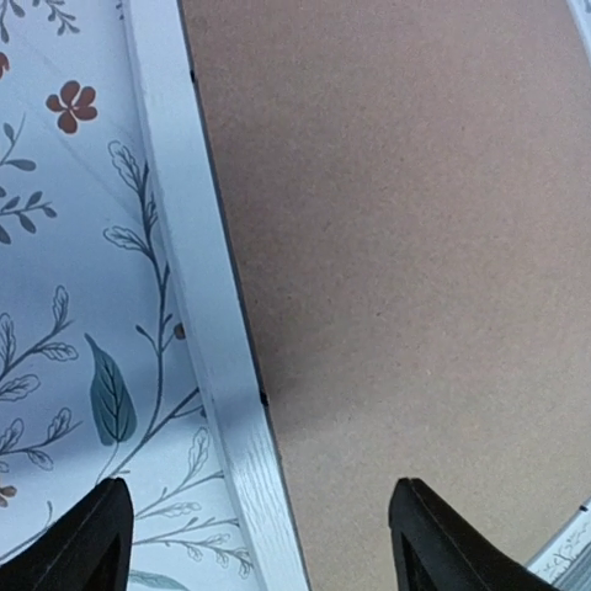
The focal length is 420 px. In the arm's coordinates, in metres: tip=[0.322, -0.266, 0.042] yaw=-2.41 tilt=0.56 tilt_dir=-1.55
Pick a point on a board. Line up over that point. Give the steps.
Board: pixel (411, 246)
Where the gripper would land: (225, 458)
Offset right in the picture ≈ 0.073 m
Offset up in the picture ≈ 0.066 m
Picture right, in the arm's axes = (cos(yaw), sin(yaw)) = (cos(-2.41), sin(-2.41)) = (-0.744, -0.668)
Picture up, in the arm's axes = (-sin(yaw), cos(yaw)) = (0.668, -0.744)
Move = offset right × picture right + offset up × picture up = 0.073 × (-0.744, -0.668) + 0.066 × (0.668, -0.744) = (-0.010, -0.098) m
New position = tip + move = (0.322, -0.266) + (-0.010, -0.098) = (0.312, -0.364) m
Length of the move = √((-0.010)² + (-0.098)²) = 0.099 m
Lined up before moving (within 0.02 m)? 0.099 ≥ 0.02, so no
